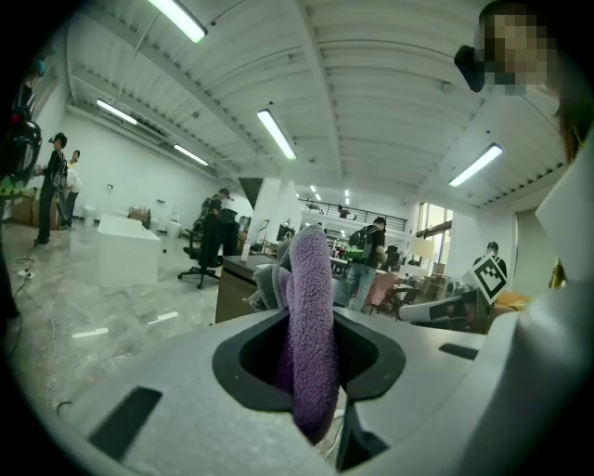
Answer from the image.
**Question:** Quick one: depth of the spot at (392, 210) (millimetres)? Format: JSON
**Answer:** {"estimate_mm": 6378}

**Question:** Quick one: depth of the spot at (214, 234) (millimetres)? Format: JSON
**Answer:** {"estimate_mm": 1663}

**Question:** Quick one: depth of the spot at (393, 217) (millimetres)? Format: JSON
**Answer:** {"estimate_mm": 6413}

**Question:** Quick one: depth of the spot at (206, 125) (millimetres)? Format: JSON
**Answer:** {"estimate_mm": 2332}

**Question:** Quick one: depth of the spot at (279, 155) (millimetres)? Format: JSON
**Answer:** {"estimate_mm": 3323}

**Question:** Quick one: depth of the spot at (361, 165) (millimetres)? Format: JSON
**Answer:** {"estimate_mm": 2780}

